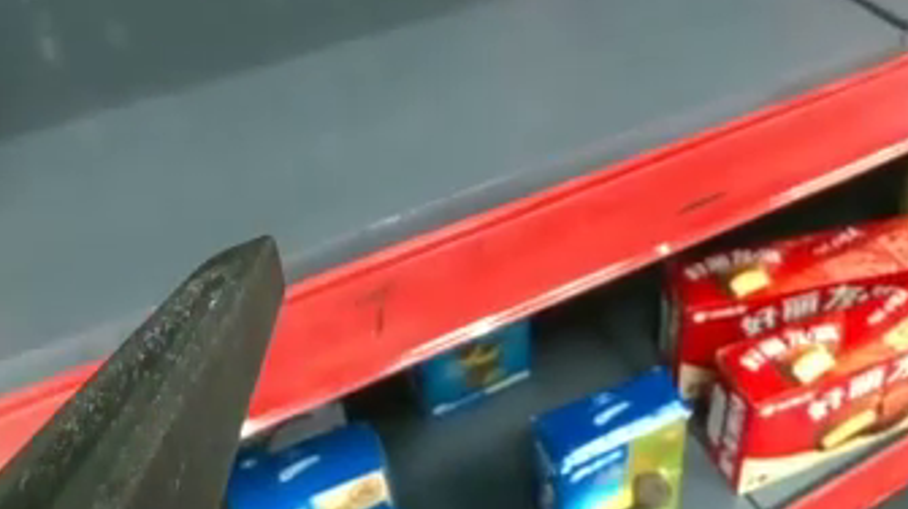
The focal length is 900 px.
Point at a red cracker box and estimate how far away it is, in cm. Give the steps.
Position in the image: (744, 291)
Opposite edges: (663, 341), (900, 217)
Size in the image = √((900 - 663)² + (341 - 217)²) = 267 px
True size ≈ 22.1 cm
Distance from the camera = focal length × true size / size in the image = 900 × 22.1 / 267 = 74.5 cm
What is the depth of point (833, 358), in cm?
64.0
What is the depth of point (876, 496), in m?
0.729
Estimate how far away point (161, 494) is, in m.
0.090
